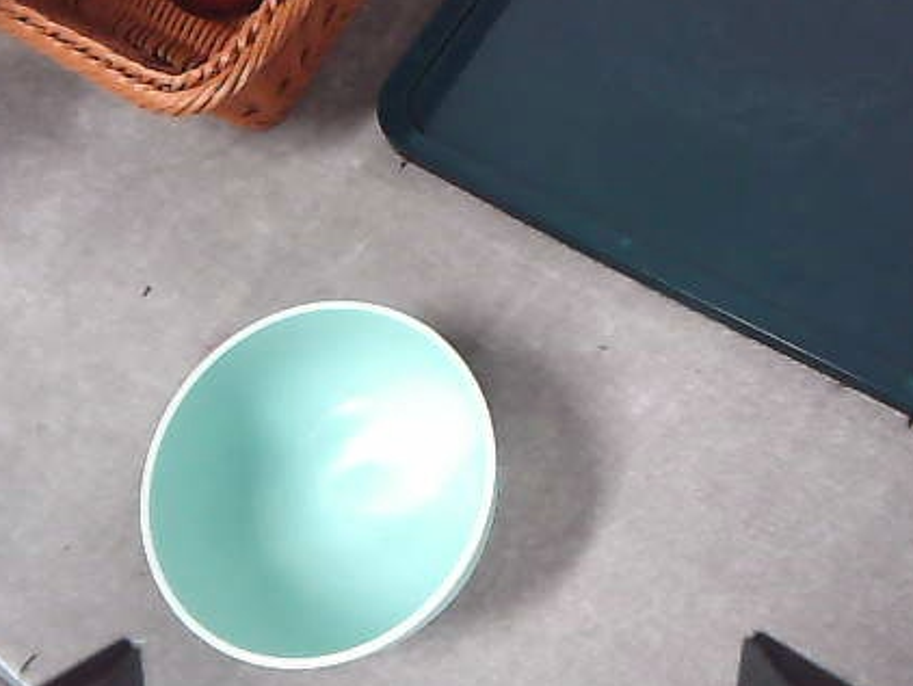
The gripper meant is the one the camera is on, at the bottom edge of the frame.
How far to the left or right of where the gripper is pointing is the tray near [771, 137]?
A) 12.0 cm left
B) 12.0 cm right
-> B) 12.0 cm right
Quick one: in the hand's frame, is the basket near [163, 16] up or down from the tool line, and how far?
A) 8.8 cm down
B) 8.8 cm up
-> B) 8.8 cm up
How long is a straight line from the fingertips to the bowl near [319, 485]?
A) 24.7 cm
B) 44.8 cm
-> A) 24.7 cm
My camera shows the tray near [771, 137]; should I move up or down in this frame to point straight at it?
A) up
B) down
-> A) up
State whether the basket near [163, 16] appears left or right of the gripper.
A) right
B) left
-> B) left
Determine the axial distance between the fingertips and the basket near [163, 16].
A) 127.7 cm
B) 39.0 cm
C) 231.3 cm
D) 70.5 cm
-> B) 39.0 cm
How far away along the pointing direction is the tray near [771, 137] from the gripper fingertips?
A) 6.1 cm
B) 26.7 cm
C) 12.7 cm
D) 56.1 cm
-> B) 26.7 cm
